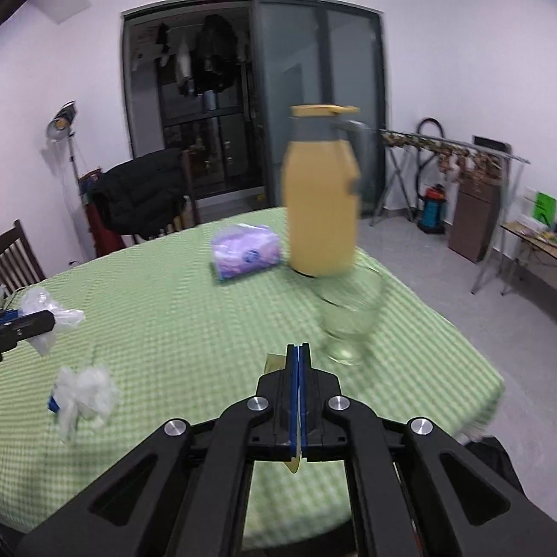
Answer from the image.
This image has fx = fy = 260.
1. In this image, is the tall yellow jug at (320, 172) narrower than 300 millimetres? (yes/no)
yes
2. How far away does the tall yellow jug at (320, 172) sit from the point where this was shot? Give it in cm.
The depth is 39.8 centimetres.
